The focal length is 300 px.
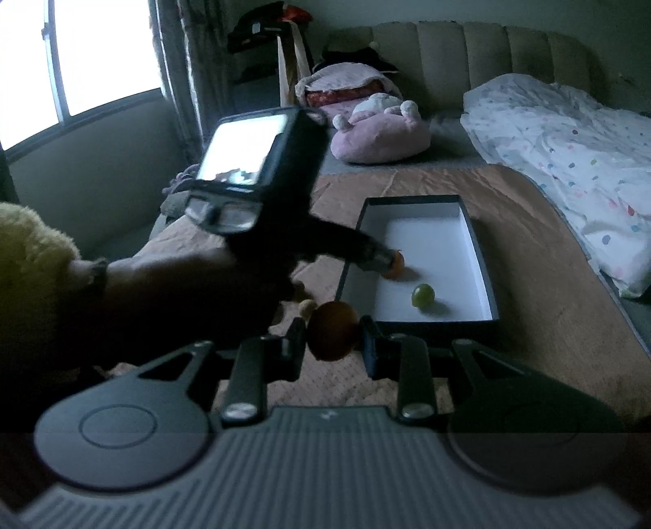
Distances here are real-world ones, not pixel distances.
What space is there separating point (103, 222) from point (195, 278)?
1469mm

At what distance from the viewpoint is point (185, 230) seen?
639 mm

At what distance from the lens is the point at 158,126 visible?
56.61 inches

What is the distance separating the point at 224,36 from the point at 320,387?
7.145 feet

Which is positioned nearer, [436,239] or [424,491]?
[424,491]

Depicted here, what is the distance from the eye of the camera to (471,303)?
0.337m

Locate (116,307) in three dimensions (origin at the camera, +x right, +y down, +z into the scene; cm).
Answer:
(-12.1, 3.3, 13.8)

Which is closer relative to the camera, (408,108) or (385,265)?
(385,265)

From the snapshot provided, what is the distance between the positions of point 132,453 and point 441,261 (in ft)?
1.402

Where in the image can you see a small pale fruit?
(305, 305)

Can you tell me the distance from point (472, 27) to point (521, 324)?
81.60 inches

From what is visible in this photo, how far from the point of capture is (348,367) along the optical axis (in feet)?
0.948

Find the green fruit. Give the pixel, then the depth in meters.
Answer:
[423, 294], 0.334 meters

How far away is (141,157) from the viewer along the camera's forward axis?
135.9 centimetres

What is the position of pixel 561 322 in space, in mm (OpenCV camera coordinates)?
(269, 84, 269)

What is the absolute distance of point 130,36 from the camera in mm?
1154

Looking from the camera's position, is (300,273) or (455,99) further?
(455,99)

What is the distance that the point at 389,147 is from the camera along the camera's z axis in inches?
30.80

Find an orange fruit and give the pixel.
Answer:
(333,331)

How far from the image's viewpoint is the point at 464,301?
0.342 metres
